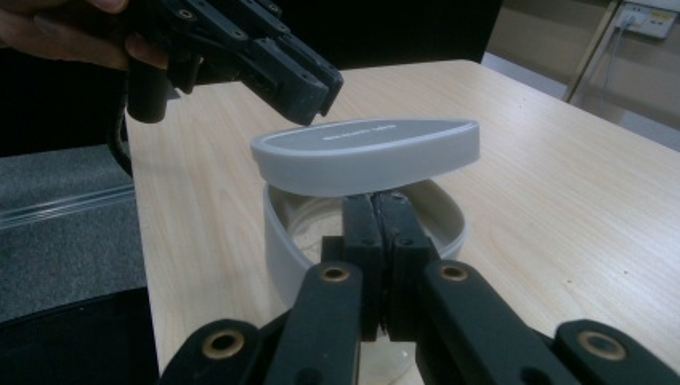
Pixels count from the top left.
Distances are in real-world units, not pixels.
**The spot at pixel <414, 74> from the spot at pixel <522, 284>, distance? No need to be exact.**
That's roughly 17 inches.

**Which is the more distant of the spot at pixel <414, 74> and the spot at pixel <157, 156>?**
The spot at pixel <414, 74> is more distant.

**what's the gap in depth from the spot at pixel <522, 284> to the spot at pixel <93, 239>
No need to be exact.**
by 35 inches

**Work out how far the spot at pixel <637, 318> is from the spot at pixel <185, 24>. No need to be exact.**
Around 13 inches.

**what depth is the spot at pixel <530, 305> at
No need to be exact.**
9 inches from the camera.

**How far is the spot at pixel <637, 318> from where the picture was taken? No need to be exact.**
Around 9 inches.

